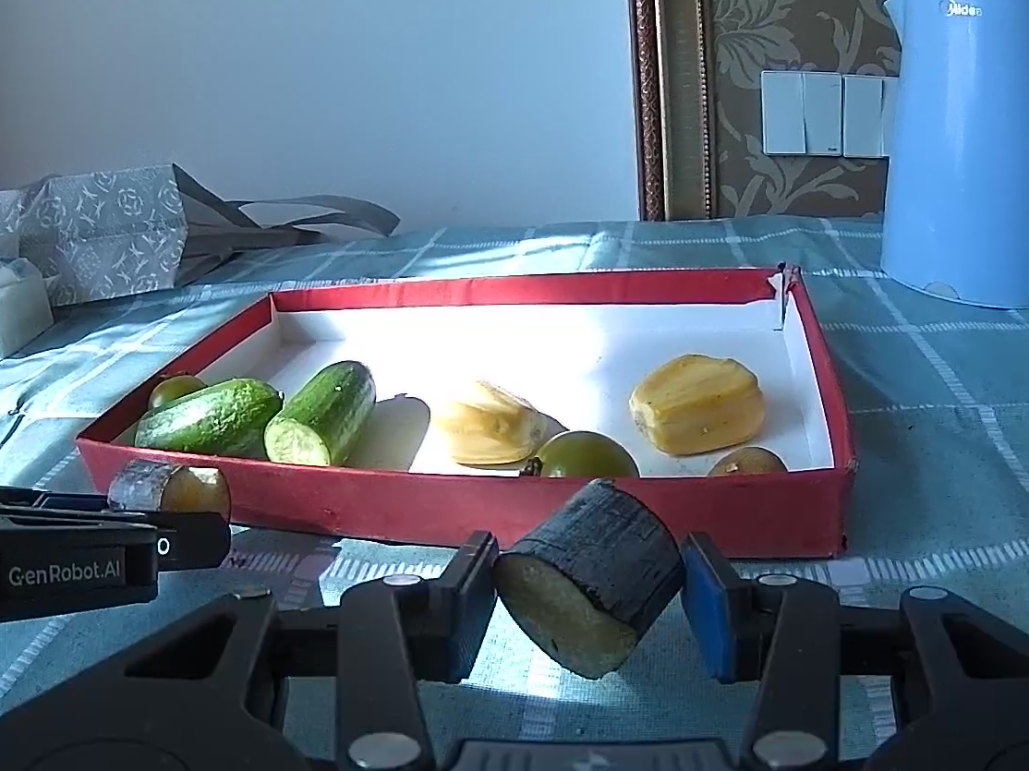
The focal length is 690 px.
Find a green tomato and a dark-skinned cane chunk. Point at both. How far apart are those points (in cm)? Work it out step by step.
Green tomato: at (576, 452), depth ≈ 22.2 cm
Dark-skinned cane chunk: at (587, 582), depth ≈ 12.0 cm
Difference in the image plane ≈ 1.4 cm
Depth difference = 22.2 − 12.0 = 10.2 cm
Distance = √(difference in the image plane² + depth difference²) = √(1.4² + 10.2²) = 10.3 cm
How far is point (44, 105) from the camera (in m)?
0.77
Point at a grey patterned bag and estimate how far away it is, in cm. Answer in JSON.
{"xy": [130, 232], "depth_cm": 54.1}
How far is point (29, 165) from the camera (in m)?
0.81
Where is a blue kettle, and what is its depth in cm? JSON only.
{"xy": [987, 210], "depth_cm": 39.4}
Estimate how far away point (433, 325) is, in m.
0.39
